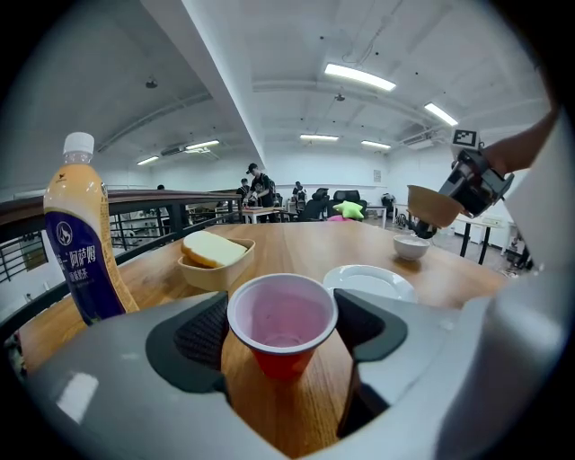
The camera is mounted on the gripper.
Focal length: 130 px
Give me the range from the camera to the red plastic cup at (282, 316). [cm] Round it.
~10 cm.
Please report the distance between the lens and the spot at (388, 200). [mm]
~5245 mm.
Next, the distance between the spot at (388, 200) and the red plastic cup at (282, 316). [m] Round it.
~7.12 m.
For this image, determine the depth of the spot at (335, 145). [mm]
~5182 mm.
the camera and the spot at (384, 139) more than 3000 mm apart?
Yes.
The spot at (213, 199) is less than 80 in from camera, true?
Yes.
